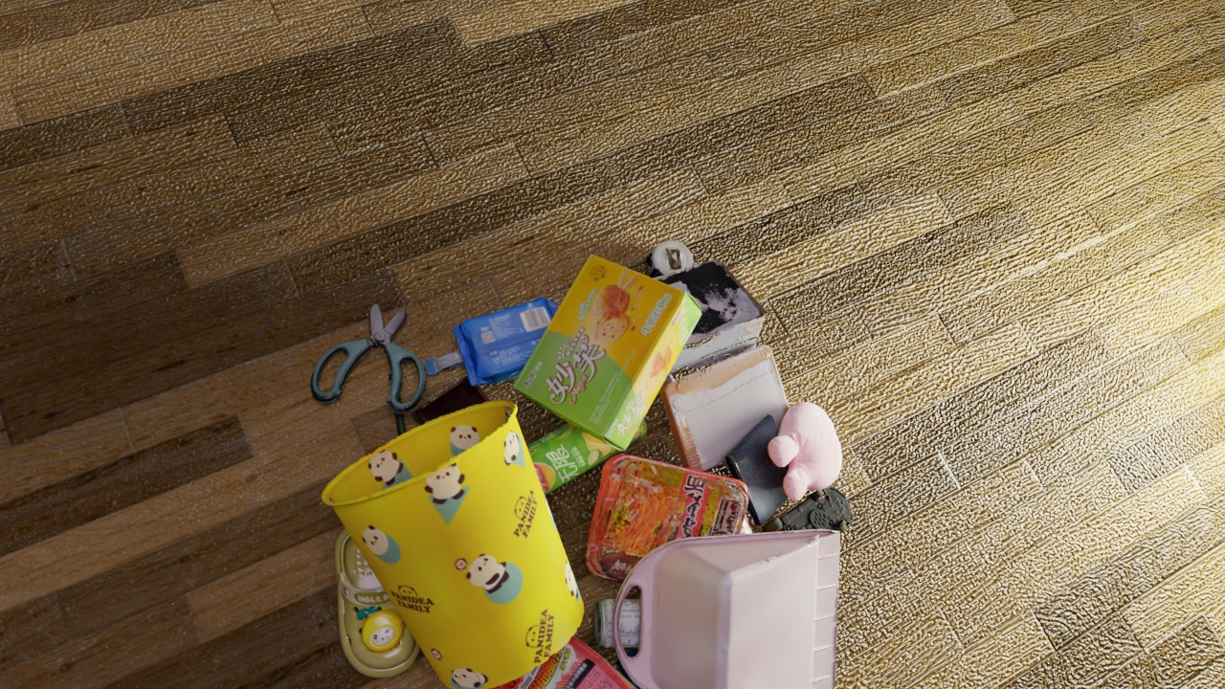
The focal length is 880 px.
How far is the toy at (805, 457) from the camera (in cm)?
118.3
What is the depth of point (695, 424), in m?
1.218
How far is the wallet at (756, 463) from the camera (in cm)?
118.9
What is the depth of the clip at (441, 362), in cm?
119.2
